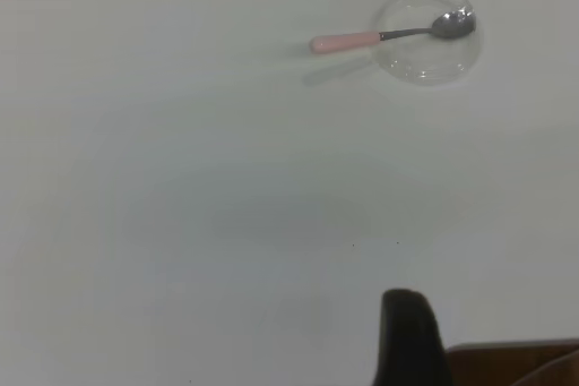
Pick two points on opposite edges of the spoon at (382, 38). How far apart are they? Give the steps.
Physical span ~ 13.5 cm
Endpoints: (313, 52), (475, 20)
Apparent span = sqrt((475 - 313)**2 + (52 - 20)**2) = 165 px
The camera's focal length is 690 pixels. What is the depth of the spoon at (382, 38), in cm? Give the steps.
Distance = focal length * physical span / apparent span = 690 * 13.5 / 165 = 56.5 cm
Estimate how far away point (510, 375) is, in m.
1.22
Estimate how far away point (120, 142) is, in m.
0.53
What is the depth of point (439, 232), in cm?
49.5
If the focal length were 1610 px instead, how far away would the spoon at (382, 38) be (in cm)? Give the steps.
Distance = focal length * physical span / apparent span = 1610 * 13.5 / 165 = 131.7 cm
